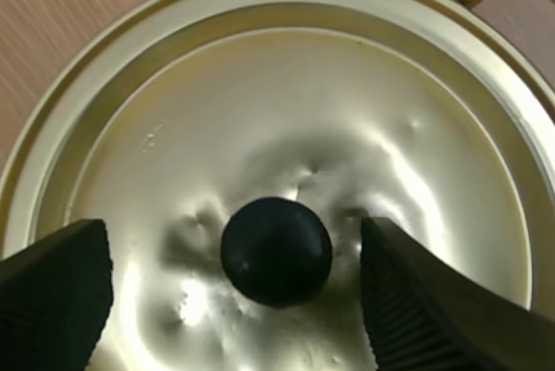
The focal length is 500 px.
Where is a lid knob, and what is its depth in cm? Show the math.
Position in the image: (276, 251)
Opposite edges: (220, 239), (331, 265)
Span in pixels = sqrt((331 - 220)^2 + (265 - 239)^2) = 114 px
Actual span ≈ 2.6 cm
Depth = focal length * actual span / span in pixels = 500 * 2.6 / 114 = 11.4 cm
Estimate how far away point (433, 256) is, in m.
0.098
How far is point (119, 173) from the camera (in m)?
0.144
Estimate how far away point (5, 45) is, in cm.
23.3
